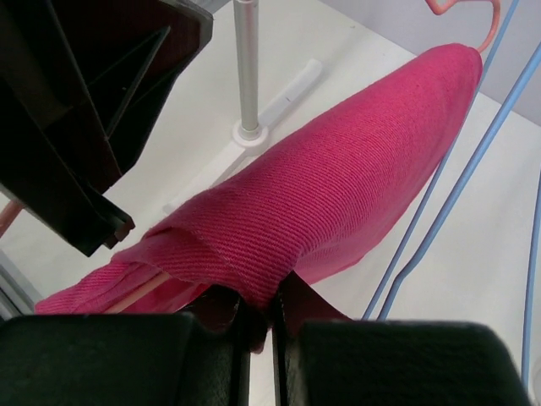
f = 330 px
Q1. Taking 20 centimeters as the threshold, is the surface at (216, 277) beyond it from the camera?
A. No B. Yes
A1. A

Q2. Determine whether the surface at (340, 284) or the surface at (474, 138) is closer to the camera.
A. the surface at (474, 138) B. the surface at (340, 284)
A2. B

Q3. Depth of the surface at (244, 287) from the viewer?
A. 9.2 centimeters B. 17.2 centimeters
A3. A

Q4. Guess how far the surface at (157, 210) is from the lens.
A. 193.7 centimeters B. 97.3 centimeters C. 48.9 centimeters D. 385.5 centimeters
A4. C

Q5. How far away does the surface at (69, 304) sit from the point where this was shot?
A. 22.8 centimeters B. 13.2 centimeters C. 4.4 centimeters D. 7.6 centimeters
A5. B

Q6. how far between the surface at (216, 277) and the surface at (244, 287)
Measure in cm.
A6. 0.9 centimeters

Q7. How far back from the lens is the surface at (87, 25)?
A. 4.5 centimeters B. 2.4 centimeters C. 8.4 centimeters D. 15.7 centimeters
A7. C

